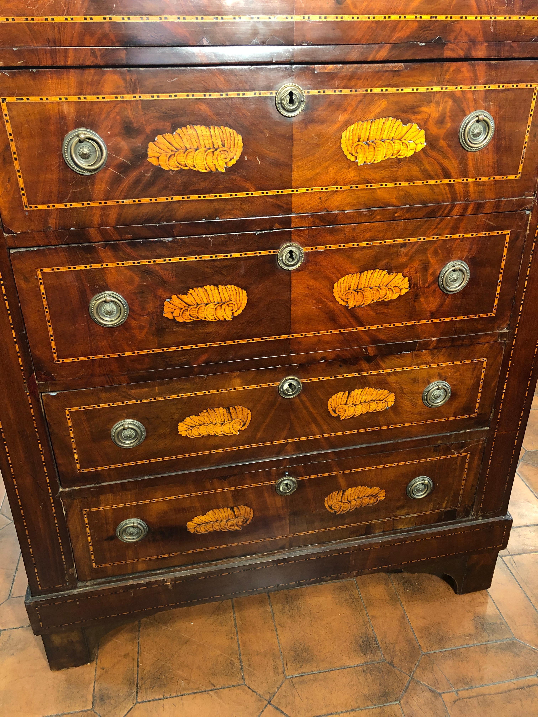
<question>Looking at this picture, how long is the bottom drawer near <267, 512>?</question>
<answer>3 feet.</answer>
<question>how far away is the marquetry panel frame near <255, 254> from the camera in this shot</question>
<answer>4 feet.</answer>
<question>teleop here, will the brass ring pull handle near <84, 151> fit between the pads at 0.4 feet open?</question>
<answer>Yep.</answer>
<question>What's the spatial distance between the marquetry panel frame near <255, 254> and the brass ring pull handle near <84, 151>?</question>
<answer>1 foot.</answer>
